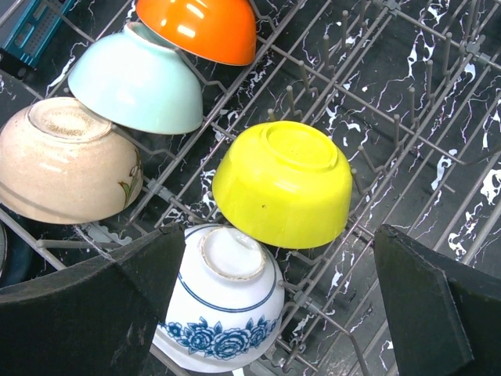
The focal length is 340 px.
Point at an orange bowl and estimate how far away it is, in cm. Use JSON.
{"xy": [209, 27], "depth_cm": 29.3}
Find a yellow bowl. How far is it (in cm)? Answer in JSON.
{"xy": [282, 183], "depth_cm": 22.6}
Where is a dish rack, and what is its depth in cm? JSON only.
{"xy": [467, 48], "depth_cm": 39.0}
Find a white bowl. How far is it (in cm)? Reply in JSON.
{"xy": [216, 333], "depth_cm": 21.4}
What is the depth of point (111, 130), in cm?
27.9
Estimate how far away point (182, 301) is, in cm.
21.5
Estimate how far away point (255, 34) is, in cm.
33.5
